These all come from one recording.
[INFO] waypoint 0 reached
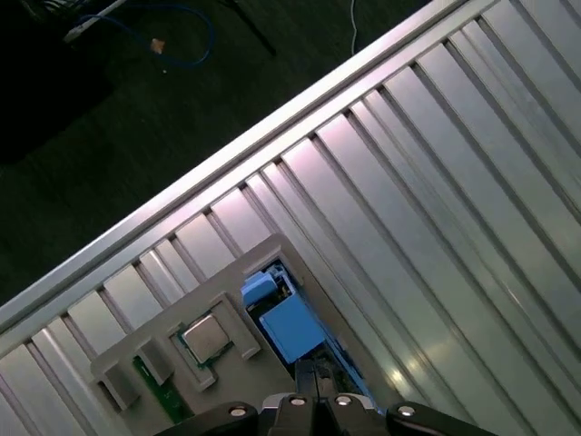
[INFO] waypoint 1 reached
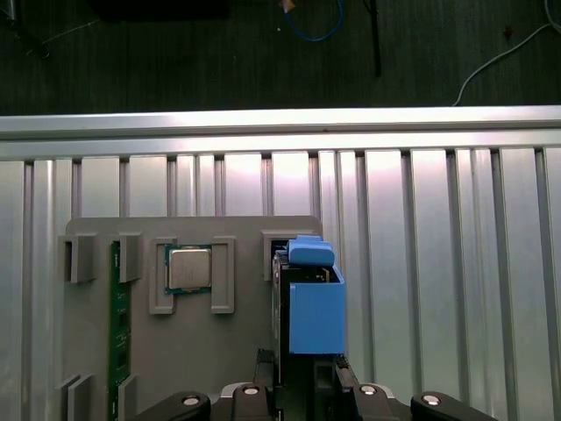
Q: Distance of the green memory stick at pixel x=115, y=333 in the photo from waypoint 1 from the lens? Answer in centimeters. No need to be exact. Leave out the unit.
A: 25
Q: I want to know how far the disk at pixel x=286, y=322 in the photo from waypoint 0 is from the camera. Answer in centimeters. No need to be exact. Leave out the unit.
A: 17
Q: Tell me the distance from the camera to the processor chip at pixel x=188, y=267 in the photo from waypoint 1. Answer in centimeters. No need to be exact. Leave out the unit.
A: 27
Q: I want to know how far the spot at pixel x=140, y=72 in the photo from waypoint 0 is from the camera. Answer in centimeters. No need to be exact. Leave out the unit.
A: 117
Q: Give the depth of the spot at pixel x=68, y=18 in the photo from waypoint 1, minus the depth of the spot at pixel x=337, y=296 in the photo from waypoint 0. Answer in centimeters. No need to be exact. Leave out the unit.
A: 81
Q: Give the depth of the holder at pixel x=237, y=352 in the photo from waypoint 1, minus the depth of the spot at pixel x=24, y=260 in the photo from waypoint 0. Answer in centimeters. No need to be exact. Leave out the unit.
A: -86
